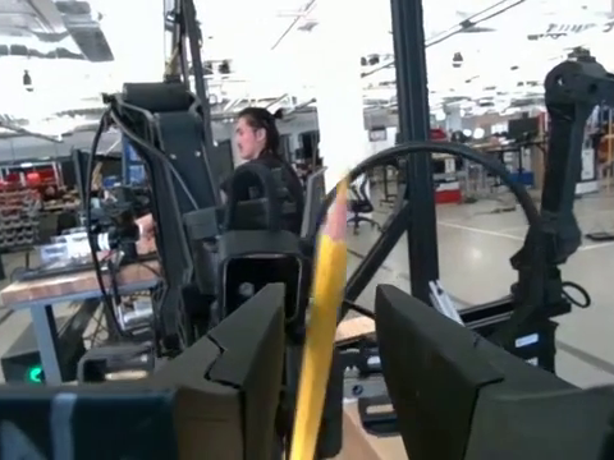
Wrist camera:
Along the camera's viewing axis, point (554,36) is 496cm out.
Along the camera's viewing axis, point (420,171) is 60cm out.
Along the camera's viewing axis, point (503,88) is 517cm out.
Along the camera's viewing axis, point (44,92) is 459cm out.
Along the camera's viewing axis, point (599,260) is 358cm out.
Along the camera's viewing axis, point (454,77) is 513cm out.
